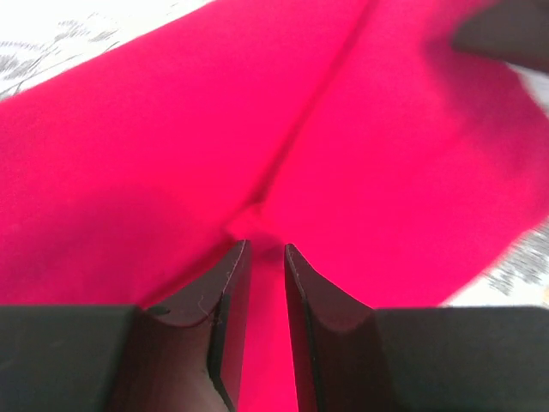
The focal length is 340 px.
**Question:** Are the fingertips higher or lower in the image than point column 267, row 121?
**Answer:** lower

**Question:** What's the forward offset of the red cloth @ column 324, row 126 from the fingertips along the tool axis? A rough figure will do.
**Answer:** 7 cm

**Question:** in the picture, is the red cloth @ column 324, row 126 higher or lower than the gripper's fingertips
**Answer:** higher

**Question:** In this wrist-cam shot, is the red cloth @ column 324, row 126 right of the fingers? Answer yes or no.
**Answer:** yes

